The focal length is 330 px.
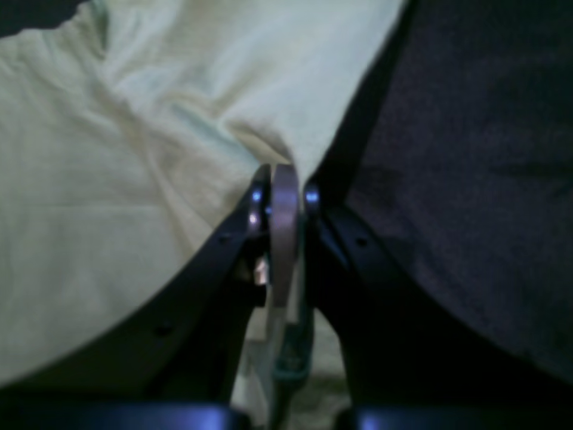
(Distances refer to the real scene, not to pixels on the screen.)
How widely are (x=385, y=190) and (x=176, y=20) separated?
14.3cm

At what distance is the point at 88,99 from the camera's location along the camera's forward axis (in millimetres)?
200

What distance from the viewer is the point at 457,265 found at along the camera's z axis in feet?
0.549

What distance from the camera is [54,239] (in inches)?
8.42

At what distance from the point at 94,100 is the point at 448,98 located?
0.661 ft

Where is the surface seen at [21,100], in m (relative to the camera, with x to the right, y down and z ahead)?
(-0.172, -0.074, 0.214)

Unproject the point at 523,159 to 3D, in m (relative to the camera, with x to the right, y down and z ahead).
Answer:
(0.117, -0.027, 0.159)

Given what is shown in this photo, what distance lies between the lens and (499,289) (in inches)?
6.46

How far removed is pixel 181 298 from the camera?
66 millimetres

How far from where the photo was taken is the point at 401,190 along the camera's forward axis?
171 millimetres

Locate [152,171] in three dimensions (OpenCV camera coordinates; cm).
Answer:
(-7.6, -2.5, 18.7)

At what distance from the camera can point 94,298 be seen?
0.691 feet

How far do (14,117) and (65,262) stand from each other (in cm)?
10.1

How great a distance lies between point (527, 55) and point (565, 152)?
50 millimetres

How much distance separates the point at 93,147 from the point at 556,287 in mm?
269

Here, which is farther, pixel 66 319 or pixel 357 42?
pixel 66 319

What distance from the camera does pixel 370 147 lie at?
0.566ft

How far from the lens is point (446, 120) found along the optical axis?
164mm

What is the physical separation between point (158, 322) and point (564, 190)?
0.616ft
